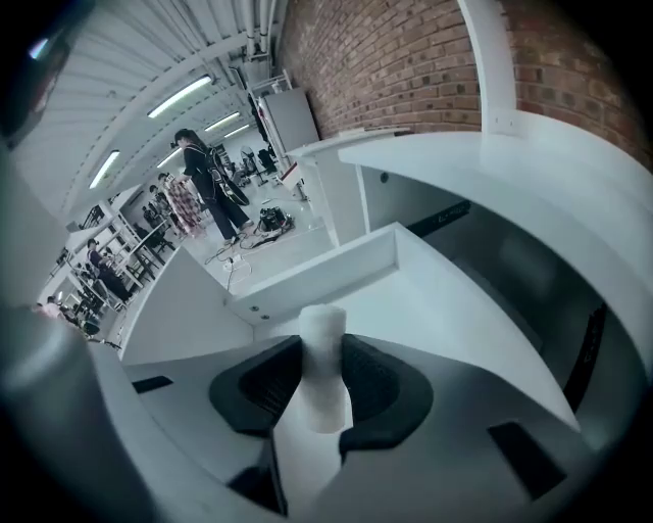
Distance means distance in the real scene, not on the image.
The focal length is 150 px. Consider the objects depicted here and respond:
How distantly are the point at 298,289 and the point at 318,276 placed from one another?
3.8 centimetres

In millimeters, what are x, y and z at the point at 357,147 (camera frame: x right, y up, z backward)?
(41, 130, -157)

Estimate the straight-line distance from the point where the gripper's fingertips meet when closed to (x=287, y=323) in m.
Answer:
0.158

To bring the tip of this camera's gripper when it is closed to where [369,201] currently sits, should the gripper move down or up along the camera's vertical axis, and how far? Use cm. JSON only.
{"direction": "up", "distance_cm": 13.3}

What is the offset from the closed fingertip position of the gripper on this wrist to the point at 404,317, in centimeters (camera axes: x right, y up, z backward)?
(12.5, -3.4, -9.3)

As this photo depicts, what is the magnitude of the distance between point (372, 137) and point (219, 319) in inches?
35.54

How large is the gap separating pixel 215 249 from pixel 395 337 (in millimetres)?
2401

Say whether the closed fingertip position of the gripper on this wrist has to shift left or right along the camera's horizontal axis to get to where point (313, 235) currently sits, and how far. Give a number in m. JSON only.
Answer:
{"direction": "left", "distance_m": 0.085}

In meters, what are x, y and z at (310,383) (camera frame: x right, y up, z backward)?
(-0.009, -0.096, -0.097)

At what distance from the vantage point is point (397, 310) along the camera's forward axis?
0.686ft

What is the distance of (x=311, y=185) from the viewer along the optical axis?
1.366 metres

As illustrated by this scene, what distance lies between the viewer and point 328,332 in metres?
0.097

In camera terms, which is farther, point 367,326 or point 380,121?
point 380,121

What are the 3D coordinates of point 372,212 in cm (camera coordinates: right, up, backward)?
(7.5, 6.7, -22.1)

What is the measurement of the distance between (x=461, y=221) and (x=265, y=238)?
1.666 m

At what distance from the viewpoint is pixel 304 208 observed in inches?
79.76

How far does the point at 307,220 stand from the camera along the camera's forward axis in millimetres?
1762

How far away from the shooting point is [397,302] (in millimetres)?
215

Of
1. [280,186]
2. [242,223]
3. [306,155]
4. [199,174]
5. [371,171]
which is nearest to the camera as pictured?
[371,171]

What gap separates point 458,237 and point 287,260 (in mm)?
1208

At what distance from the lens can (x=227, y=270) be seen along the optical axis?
1.466 metres

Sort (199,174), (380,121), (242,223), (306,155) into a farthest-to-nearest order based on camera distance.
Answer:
1. (242,223)
2. (199,174)
3. (380,121)
4. (306,155)

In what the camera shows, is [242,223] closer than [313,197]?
No

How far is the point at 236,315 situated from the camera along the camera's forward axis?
22.4 centimetres

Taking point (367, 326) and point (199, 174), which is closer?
point (367, 326)

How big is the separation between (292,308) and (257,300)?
6.2 centimetres

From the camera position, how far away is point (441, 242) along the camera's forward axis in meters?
0.287
